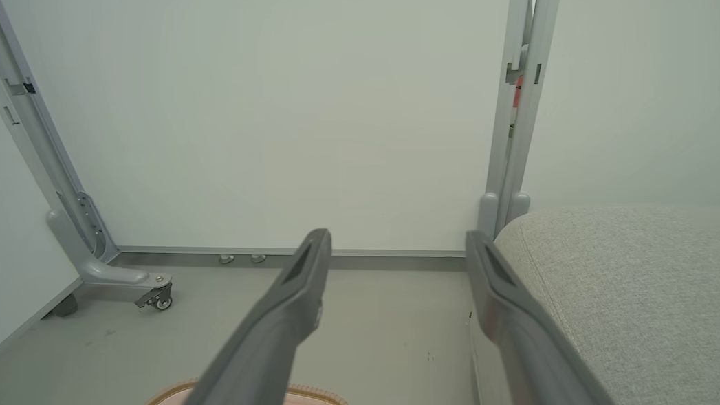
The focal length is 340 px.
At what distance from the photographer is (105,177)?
2.702 feet

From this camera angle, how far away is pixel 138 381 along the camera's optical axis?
64.5 cm

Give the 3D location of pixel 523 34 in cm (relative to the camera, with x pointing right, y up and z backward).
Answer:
(29.3, 30.2, -58.6)

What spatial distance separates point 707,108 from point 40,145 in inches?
52.94

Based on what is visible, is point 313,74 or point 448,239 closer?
point 313,74

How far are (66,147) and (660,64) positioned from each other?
4.062 feet

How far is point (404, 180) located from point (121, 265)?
0.81 metres

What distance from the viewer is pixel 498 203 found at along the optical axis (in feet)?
2.40

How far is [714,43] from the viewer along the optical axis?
0.53 meters

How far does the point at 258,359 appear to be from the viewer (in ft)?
0.22

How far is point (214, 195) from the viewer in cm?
81.1

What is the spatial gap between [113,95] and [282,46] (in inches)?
15.04

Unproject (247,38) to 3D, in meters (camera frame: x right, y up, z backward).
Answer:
(-0.206, 0.304, -0.644)

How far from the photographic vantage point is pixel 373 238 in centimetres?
81.3

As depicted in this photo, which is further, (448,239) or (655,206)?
(448,239)

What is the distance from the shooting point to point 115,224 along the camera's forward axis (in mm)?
886

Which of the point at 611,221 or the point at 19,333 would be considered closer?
the point at 611,221
